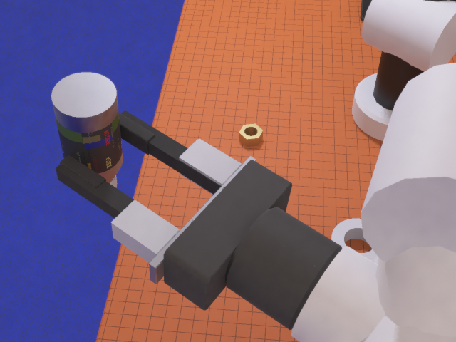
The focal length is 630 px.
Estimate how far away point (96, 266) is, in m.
1.57
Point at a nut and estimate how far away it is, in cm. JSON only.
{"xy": [251, 131], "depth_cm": 77.7}
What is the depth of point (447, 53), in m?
0.69
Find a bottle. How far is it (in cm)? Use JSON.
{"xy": [89, 122], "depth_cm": 41.3}
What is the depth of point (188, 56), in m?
0.89
